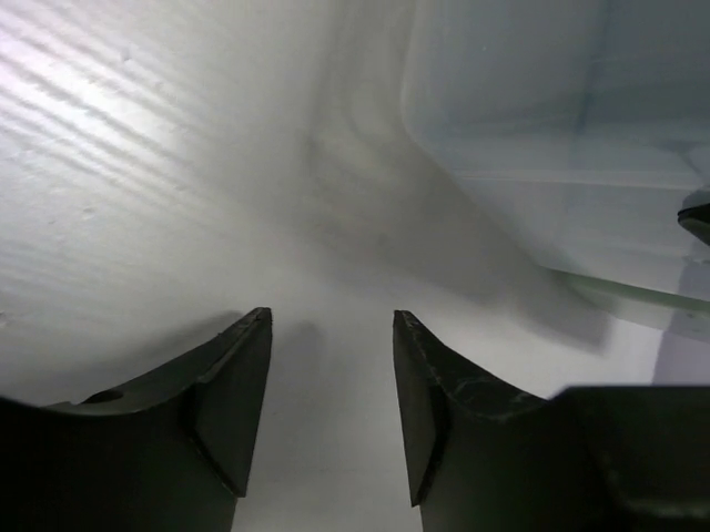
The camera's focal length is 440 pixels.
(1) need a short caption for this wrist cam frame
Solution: Open gripper near a translucent container
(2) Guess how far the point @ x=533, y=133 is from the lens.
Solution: 125 millimeters
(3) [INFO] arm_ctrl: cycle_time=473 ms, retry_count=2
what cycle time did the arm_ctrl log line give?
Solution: 473 ms
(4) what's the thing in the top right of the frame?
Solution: A translucent plastic container
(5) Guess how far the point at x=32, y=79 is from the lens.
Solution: 109 millimeters
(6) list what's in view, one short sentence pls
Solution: Two black gripper jaws, a translucent plastic container and a pale surface.
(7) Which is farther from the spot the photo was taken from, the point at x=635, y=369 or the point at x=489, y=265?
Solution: the point at x=635, y=369
